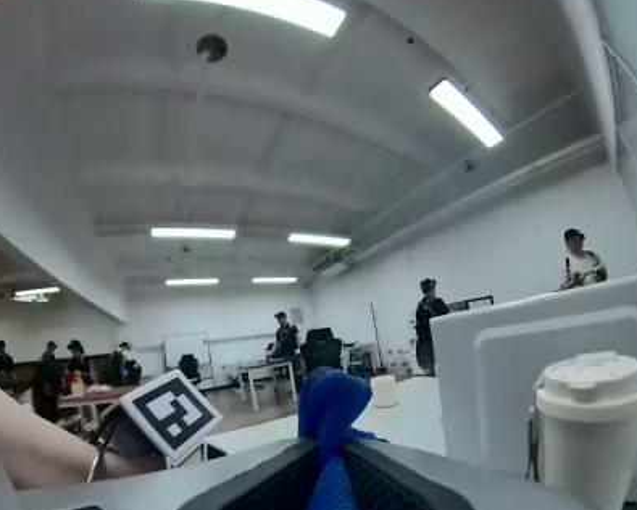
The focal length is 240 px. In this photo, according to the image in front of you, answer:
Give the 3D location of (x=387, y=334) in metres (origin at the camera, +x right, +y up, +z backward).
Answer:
(1.372, -1.536, -4.499)

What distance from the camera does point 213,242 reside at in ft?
15.611

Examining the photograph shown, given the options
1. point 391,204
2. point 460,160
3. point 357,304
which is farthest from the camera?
point 357,304

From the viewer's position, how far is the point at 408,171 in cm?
391.6

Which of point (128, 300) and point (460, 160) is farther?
point (128, 300)

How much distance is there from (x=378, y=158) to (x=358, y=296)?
9.599 ft

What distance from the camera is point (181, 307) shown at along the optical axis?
531.9 cm

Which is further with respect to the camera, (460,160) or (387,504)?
(460,160)

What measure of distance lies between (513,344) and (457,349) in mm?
76

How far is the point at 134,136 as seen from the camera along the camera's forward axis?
2.535m

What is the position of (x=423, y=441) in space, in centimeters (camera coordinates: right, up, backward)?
(21.5, -36.9, -37.6)

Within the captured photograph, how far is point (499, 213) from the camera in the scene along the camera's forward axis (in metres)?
3.146

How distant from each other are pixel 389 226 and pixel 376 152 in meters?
1.523

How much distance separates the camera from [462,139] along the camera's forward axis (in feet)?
10.492

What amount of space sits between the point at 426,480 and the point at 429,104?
3.562m

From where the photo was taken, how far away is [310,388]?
3.85 inches

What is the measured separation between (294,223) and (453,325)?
4626 millimetres

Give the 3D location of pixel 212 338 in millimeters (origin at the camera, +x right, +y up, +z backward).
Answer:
(-2511, -1832, -5231)

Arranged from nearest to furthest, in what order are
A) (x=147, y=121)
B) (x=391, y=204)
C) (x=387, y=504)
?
(x=387, y=504), (x=147, y=121), (x=391, y=204)

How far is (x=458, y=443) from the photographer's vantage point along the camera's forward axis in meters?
0.237

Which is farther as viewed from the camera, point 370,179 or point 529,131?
point 370,179

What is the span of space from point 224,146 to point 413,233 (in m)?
3.269

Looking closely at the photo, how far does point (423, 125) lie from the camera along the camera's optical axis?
3038 mm
